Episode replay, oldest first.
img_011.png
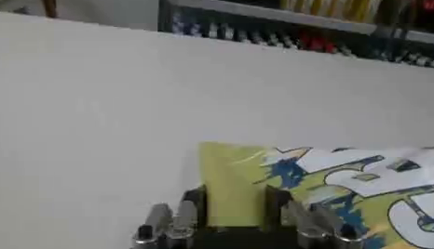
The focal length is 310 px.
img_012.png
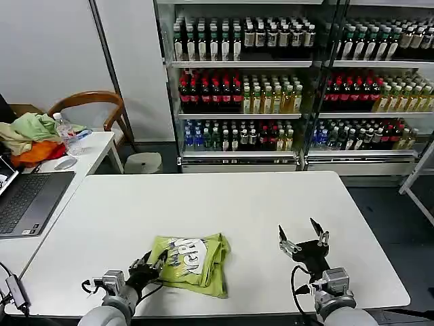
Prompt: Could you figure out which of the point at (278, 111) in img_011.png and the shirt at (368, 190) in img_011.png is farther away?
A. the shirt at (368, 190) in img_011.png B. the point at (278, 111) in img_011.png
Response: B

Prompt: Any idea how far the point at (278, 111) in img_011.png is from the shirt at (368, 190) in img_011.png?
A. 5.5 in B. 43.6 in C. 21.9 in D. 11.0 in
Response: A

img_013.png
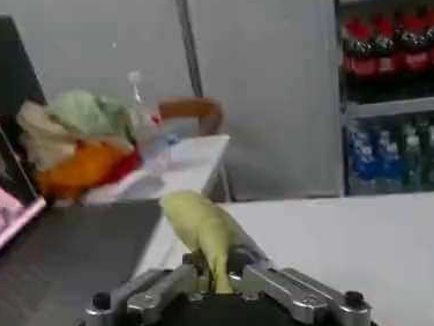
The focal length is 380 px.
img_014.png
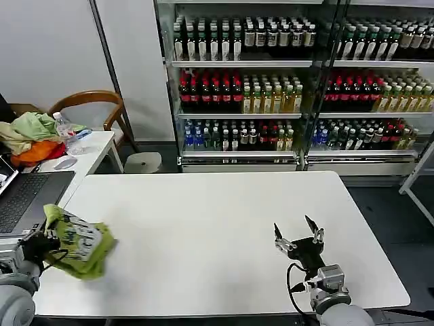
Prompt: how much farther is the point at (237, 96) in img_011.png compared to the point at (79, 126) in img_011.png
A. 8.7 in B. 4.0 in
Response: B

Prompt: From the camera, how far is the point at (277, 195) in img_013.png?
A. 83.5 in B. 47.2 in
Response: A

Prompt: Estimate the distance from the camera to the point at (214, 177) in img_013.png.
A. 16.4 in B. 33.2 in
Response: B

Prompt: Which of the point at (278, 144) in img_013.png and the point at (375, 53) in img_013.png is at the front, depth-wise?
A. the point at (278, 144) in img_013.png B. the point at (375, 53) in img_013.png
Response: B

